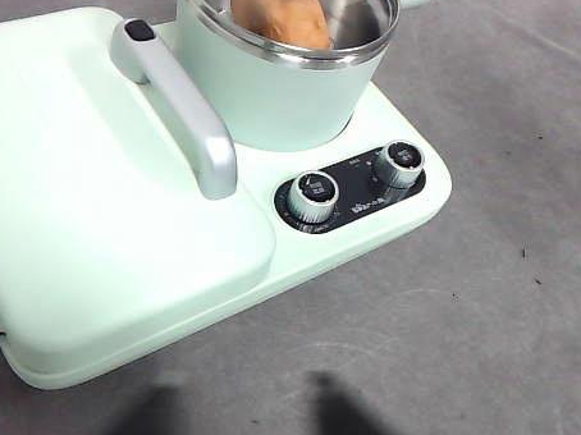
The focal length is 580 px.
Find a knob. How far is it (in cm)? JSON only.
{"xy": [314, 191], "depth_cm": 40.3}
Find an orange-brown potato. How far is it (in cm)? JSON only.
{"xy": [277, 8], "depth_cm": 40.6}
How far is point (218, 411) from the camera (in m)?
0.381
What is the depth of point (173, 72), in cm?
36.2
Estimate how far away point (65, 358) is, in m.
0.309
